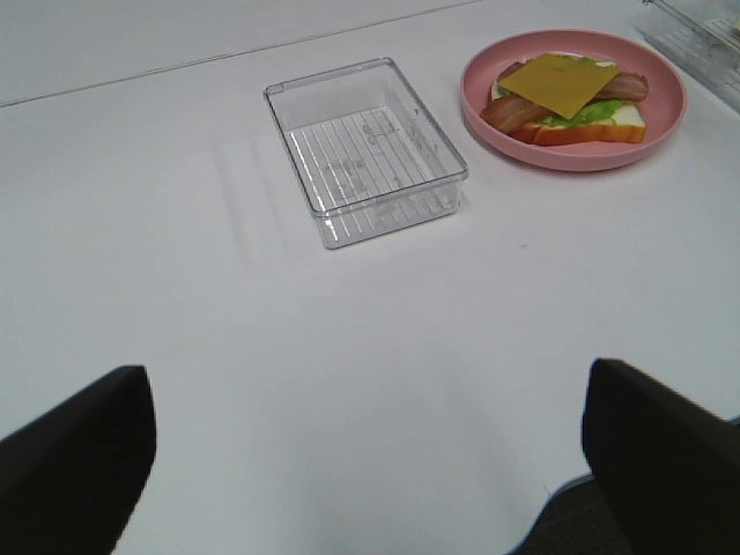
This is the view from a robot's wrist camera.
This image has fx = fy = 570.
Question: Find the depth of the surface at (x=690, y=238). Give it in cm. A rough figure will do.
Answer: 46

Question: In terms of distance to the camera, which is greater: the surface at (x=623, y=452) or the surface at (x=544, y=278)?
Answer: surface at (x=544, y=278)

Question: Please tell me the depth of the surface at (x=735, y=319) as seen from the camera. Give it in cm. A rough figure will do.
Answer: 41

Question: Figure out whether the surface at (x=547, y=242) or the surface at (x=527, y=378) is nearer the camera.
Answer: surface at (x=527, y=378)

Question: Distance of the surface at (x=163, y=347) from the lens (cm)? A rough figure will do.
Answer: 42

